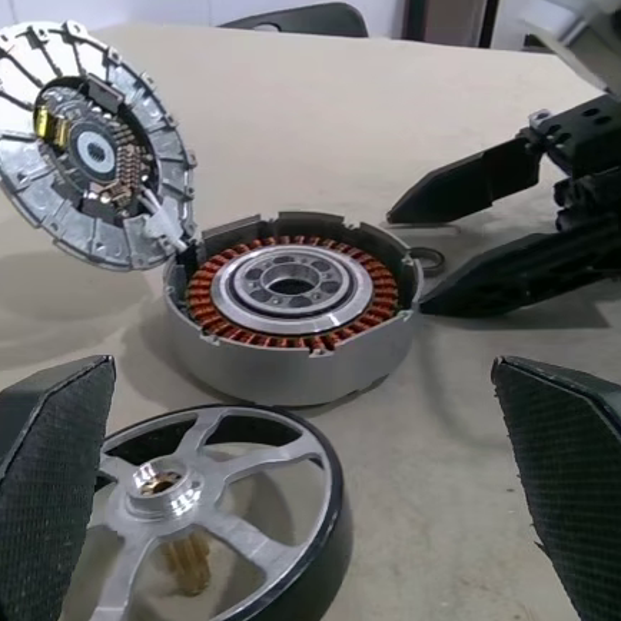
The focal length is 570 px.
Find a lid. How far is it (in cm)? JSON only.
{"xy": [85, 149], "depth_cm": 20.6}
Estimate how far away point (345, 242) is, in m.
0.236
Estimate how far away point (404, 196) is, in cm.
28.7
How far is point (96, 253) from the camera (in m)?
0.190
